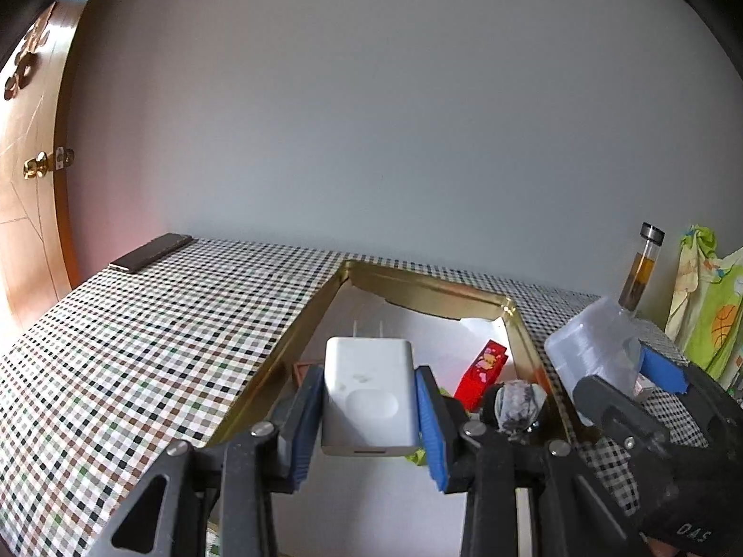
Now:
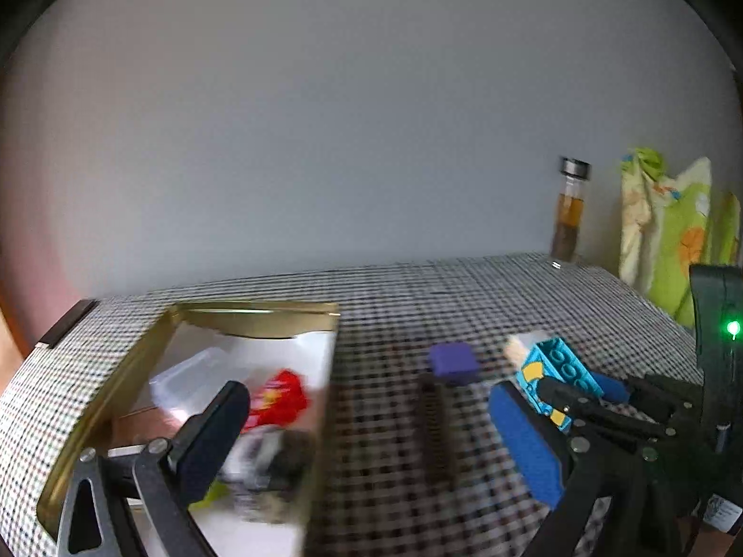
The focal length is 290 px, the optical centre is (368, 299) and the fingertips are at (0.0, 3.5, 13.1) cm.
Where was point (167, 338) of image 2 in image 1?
[333, 294]
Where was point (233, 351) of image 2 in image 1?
[404, 321]
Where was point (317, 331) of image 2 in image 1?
[483, 319]
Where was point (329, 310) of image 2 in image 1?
[502, 303]
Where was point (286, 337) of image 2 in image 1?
[455, 318]
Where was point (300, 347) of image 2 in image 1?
[468, 329]
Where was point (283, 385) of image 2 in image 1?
[494, 352]
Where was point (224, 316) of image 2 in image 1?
[398, 286]
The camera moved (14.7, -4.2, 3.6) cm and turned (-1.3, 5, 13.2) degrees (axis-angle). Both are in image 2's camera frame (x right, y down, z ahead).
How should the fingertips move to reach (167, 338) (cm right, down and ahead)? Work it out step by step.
Same point in image 1: (333, 294)
Lens distortion: too large to triangulate
Estimated depth ~ 24.1 cm
Right of the camera ~ -20.5 cm
Down from the camera ~ 3.9 cm
From the fingertips = (right, down, depth) - fingertips = (-20.5, 3.9, 24.1) - (0.0, 3.5, 13.1) = (-20.5, 0.4, 11.0) cm
Between the fingers? no
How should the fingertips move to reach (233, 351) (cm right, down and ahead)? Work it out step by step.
Same point in image 1: (404, 321)
Lens distortion: too large to triangulate
Estimated depth ~ 25.6 cm
Right of the camera ~ -13.1 cm
Down from the camera ~ 5.0 cm
From the fingertips = (right, down, depth) - fingertips = (-13.1, 5.0, 25.6) - (0.0, 3.5, 13.1) = (-13.1, 1.5, 12.5) cm
Between the fingers? no
